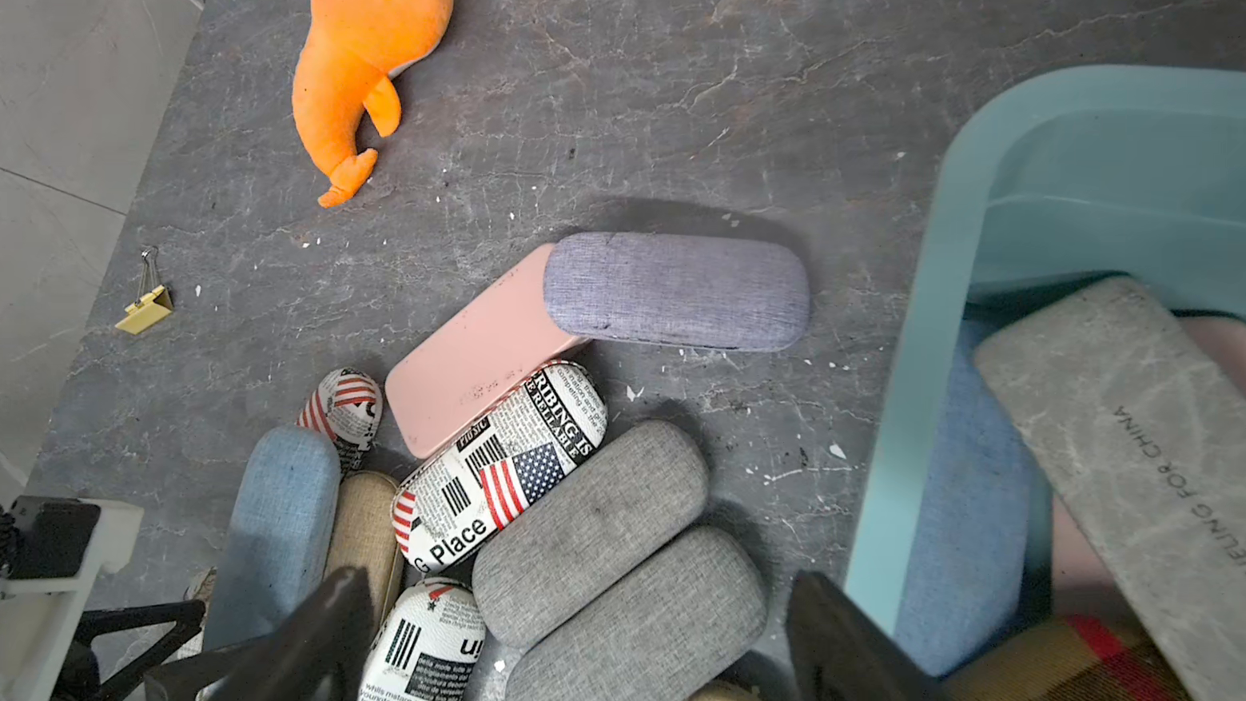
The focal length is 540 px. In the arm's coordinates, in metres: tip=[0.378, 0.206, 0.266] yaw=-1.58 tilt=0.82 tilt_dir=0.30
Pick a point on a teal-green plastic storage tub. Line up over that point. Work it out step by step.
Teal-green plastic storage tub: pixel (919, 388)
Spot straight below the gripper: (715, 510)
Error right in the image ~ 0.075 m
Error up in the image ~ 0.042 m
Image right, in the arm's axes = (cos(yaw), sin(yaw)) = (cos(-1.58), sin(-1.58)) = (-0.009, -1.000)
Image up, in the arm's axes = (-sin(yaw), cos(yaw)) = (1.000, -0.009)
Move = error right * image right + error up * image up = 0.075 * (-0.009, -1.000) + 0.042 * (1.000, -0.009) = (0.041, -0.075) m
New position = tip + move = (0.378, 0.206) + (0.041, -0.075) = (0.419, 0.131) m
Distance to move = sqrt(0.041**2 + (-0.075)**2) = 0.085 m
Already lined up (within 0.02 m)? 0.085 >= 0.02, so no
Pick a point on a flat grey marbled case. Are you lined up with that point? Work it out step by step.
Flat grey marbled case: pixel (1175, 472)
Spot straight below the gripper: (715, 510)
Error right in the image ~ 0.173 m
Error up in the image ~ 0.022 m
Image right, in the arm's axes = (cos(yaw), sin(yaw)) = (cos(-1.58), sin(-1.58)) = (-0.009, -1.000)
Image up, in the arm's axes = (-sin(yaw), cos(yaw)) = (1.000, -0.009)
Move = error right * image right + error up * image up = 0.173 * (-0.009, -1.000) + 0.022 * (1.000, -0.009) = (0.020, -0.173) m
New position = tip + move = (0.378, 0.206) + (0.020, -0.173) = (0.398, 0.033) m
Distance to move = sqrt(0.020**2 + (-0.173)**2) = 0.174 m
Lined up (within 0.02 m)? 0.174 >= 0.02, so no
